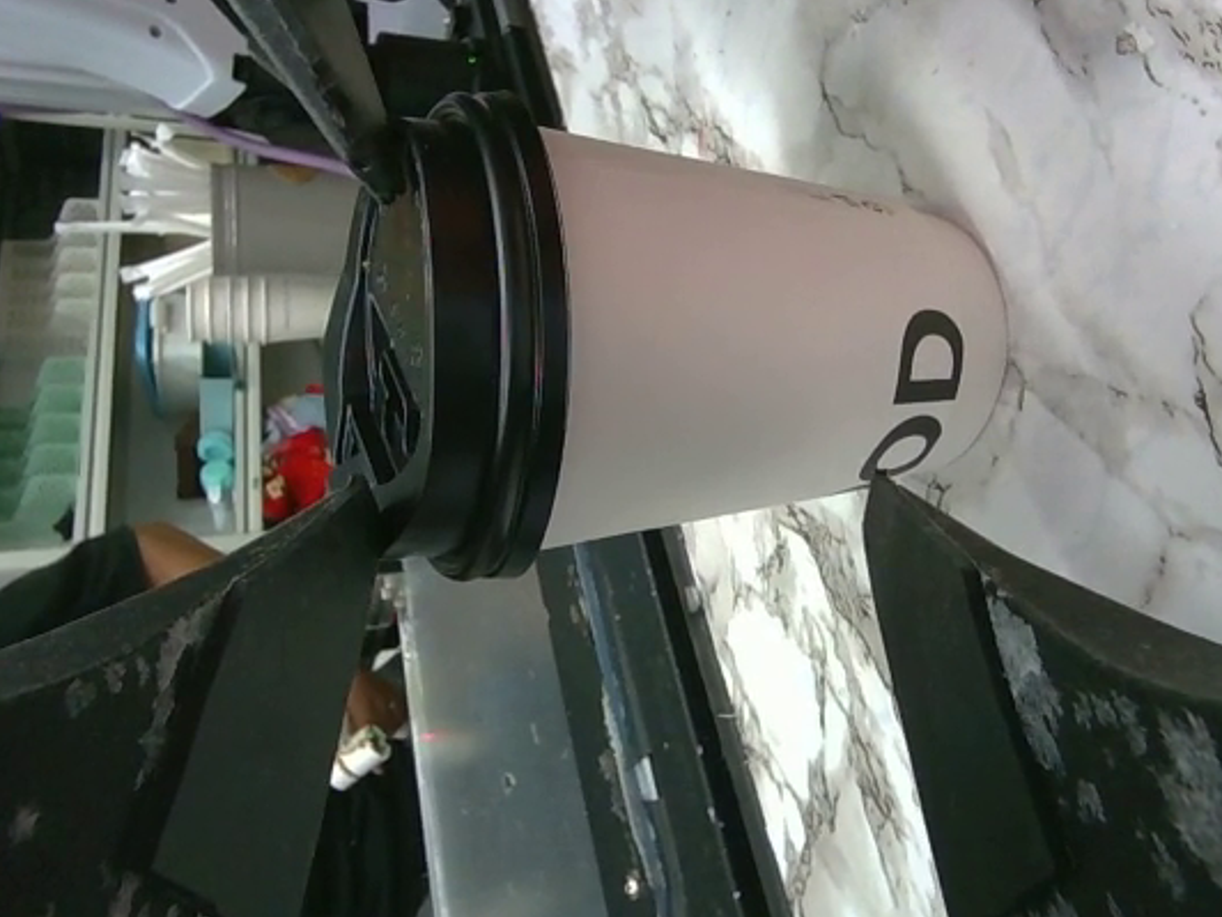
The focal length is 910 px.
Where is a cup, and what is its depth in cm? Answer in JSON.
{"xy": [596, 338], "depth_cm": 13.4}
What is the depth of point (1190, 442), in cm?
15.1
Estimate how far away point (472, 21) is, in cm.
54.7
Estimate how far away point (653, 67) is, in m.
0.337
